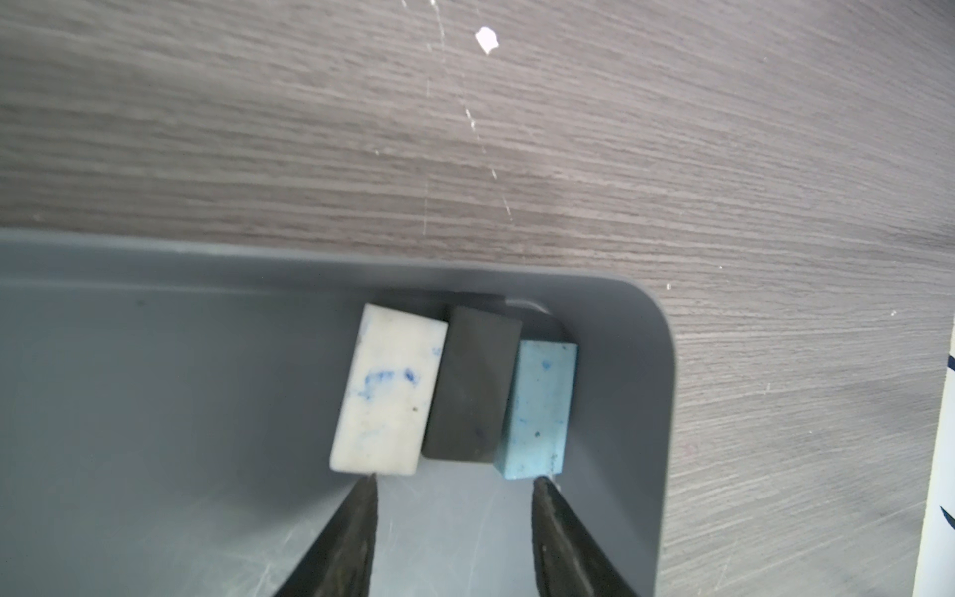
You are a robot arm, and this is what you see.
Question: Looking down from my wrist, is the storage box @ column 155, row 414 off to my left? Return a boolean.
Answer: True

